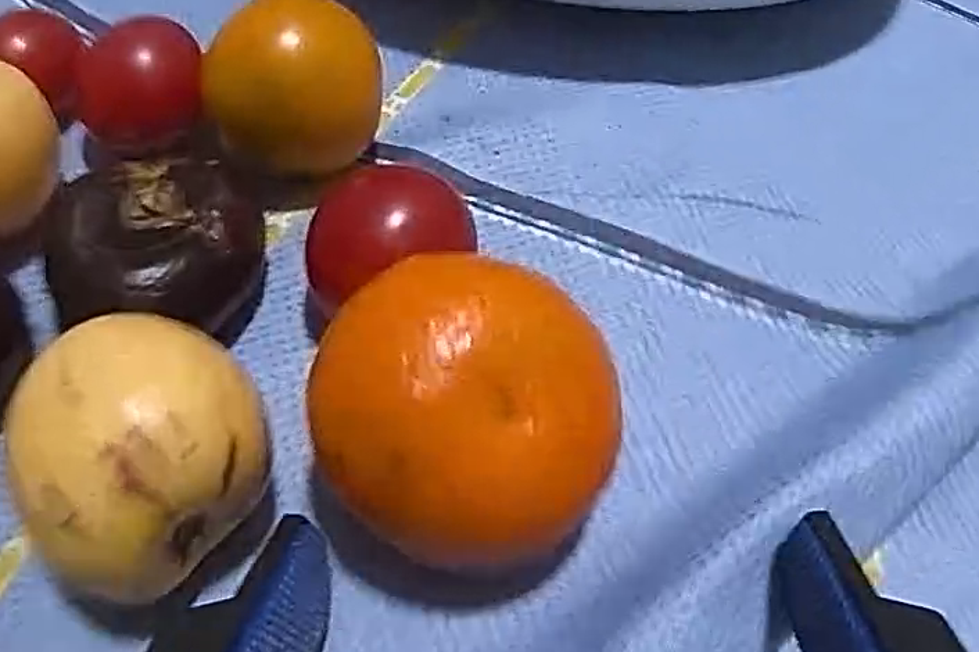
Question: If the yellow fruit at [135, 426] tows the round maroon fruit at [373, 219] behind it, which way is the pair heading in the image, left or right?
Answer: left

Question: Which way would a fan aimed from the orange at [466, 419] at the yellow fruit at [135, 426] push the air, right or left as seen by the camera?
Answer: left

